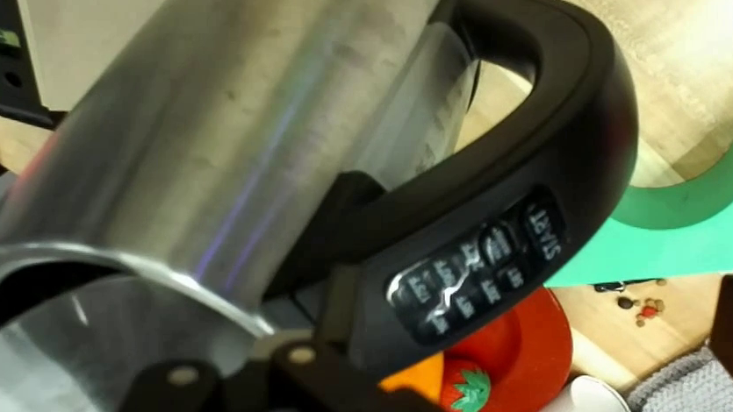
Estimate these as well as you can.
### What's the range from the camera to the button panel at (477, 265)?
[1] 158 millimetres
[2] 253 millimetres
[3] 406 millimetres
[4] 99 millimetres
1

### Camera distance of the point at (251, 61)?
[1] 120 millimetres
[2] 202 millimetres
2

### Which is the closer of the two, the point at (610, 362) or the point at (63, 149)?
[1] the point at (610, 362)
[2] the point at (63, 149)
2

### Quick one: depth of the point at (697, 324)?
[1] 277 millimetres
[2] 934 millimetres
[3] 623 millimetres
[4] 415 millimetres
4

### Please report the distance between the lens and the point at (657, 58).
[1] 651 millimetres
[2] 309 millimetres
2

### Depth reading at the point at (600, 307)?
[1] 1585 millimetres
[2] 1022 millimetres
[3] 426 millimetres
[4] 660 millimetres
3

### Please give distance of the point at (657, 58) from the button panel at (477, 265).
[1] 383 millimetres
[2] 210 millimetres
2

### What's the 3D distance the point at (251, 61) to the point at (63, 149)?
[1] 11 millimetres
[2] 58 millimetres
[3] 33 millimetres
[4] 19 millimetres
2

